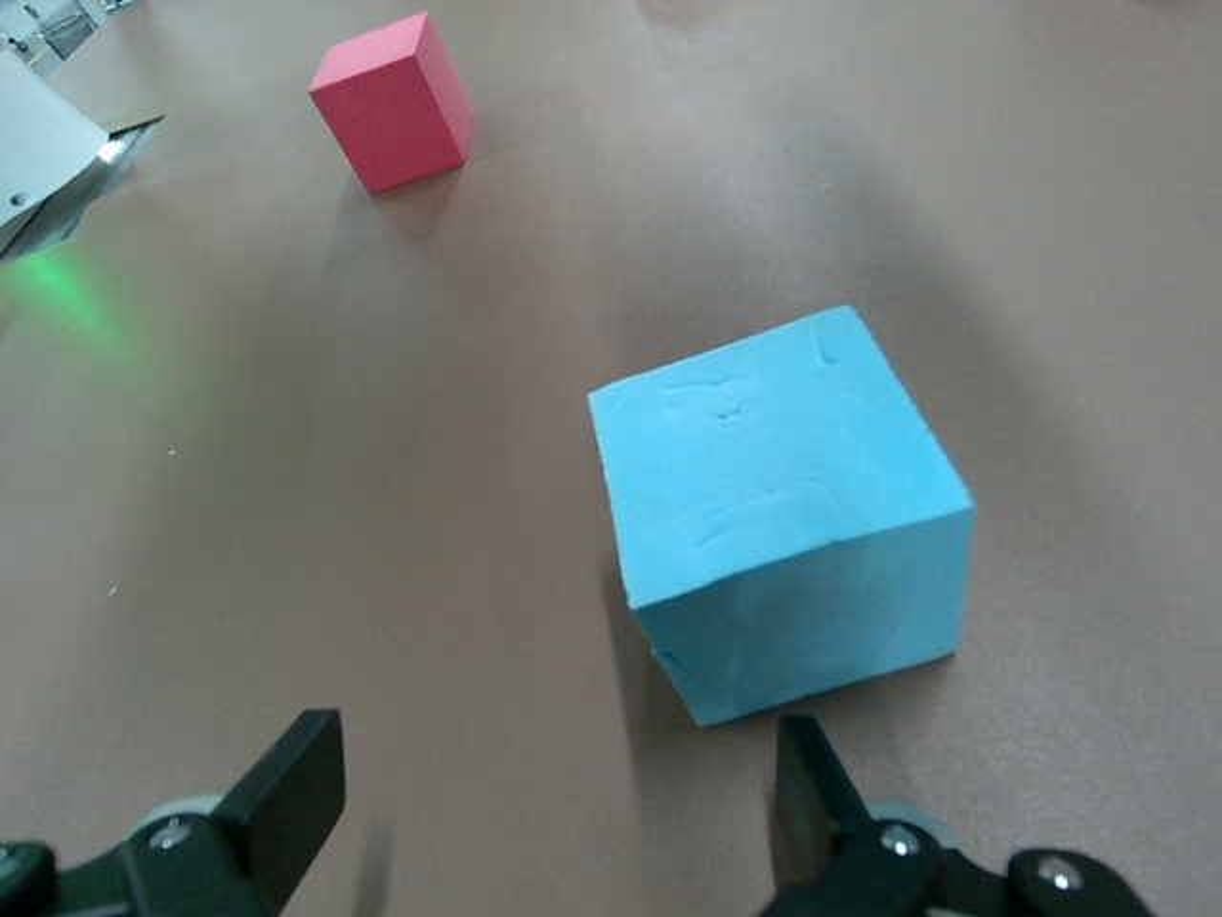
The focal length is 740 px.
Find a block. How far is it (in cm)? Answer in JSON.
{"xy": [776, 507], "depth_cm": 13.9}
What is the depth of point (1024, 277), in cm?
24.0
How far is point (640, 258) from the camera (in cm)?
30.3
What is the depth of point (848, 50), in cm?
36.7
